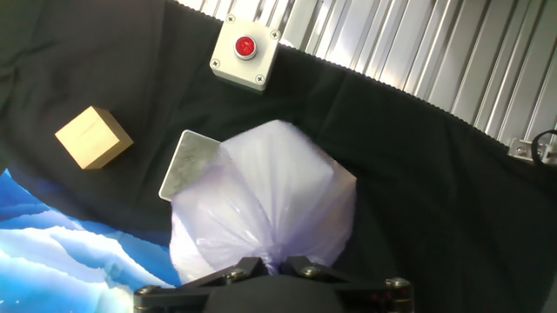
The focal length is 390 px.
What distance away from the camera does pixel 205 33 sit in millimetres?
576

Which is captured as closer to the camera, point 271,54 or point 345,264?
point 271,54

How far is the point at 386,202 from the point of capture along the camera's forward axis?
0.579 meters

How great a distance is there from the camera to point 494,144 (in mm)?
592

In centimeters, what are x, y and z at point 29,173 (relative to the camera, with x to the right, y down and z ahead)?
(-35.8, 2.9, 56.0)

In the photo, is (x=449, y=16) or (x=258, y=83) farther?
(x=449, y=16)

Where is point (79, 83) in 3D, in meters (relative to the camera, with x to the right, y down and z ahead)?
(-0.289, -0.101, 0.567)

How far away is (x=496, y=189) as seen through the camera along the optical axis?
58.9 cm

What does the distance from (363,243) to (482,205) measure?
7.37 inches

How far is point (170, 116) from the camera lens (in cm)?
57.1

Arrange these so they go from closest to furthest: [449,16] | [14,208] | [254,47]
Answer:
[254,47], [14,208], [449,16]

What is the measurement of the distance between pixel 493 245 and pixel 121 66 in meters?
0.606

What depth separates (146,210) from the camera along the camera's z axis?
0.566 metres

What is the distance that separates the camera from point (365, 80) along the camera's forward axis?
0.586 m

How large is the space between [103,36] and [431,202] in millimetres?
535

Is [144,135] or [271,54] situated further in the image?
[144,135]

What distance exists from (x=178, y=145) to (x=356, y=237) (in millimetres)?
291

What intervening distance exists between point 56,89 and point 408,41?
1.704 feet

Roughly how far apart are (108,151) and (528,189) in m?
0.604

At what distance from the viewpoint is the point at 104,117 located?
1.736 feet

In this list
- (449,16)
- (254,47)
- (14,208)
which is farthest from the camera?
(449,16)

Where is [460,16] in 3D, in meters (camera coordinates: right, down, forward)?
(0.271, -0.205, 0.596)

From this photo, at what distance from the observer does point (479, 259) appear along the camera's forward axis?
1.915 feet
